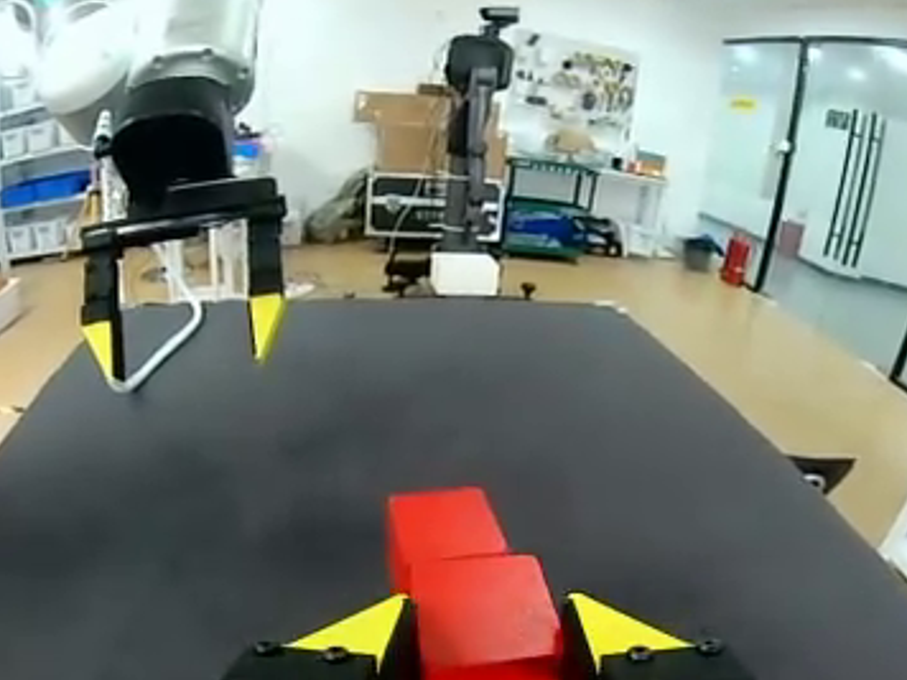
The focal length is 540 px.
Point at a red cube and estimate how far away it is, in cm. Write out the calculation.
Pixel: (444, 525)
Edges: (389, 545), (500, 532)
Apparent size = √((500 − 389)² + (545 − 532)²) = 112 px
Real size ≈ 3.2 cm
Distance from the camera = focal length × real size ÷ apparent size = 540 × 3.2 ÷ 112 = 15.4 cm
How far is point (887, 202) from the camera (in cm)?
284.5
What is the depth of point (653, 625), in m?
0.269
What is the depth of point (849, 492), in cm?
182.4
